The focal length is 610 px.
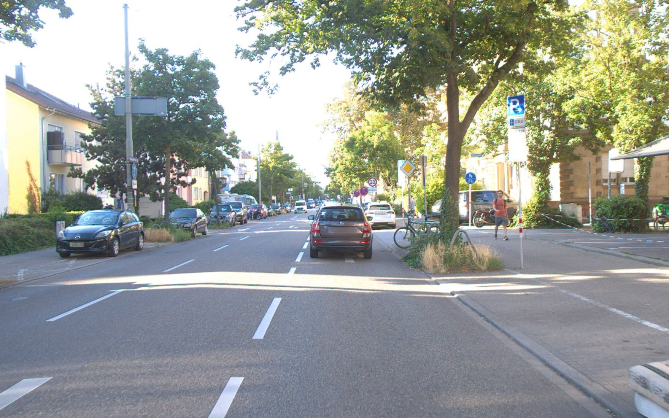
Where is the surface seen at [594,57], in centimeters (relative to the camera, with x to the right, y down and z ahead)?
(955, -532, 2227)

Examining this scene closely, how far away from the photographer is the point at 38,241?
930 inches

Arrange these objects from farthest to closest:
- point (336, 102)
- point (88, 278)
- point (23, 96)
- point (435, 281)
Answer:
point (336, 102)
point (23, 96)
point (88, 278)
point (435, 281)

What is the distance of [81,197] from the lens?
3993 centimetres

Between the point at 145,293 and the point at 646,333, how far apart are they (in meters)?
7.83

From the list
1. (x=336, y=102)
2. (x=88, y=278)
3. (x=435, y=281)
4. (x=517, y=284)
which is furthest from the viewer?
(x=336, y=102)

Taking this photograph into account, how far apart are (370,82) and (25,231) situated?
1497 cm

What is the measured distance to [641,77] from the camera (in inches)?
963

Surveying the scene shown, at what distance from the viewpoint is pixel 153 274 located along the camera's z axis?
1380 cm

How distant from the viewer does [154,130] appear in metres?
28.6

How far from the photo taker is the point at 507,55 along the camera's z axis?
49.6 feet

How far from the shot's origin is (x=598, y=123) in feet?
102

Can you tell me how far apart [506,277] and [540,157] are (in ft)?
68.3

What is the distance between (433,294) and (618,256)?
6888 mm

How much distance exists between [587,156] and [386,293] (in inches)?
1101

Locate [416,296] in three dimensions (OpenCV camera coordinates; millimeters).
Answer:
(1363, 1382, 10196)

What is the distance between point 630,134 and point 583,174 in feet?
42.9

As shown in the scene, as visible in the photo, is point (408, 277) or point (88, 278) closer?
point (408, 277)

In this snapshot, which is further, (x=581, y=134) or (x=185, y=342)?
(x=581, y=134)

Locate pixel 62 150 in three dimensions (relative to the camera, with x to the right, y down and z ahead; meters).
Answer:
(-17.97, -3.71, 40.98)

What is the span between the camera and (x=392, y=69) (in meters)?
14.6

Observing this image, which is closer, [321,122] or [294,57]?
[294,57]

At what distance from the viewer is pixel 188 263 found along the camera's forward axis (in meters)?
16.0
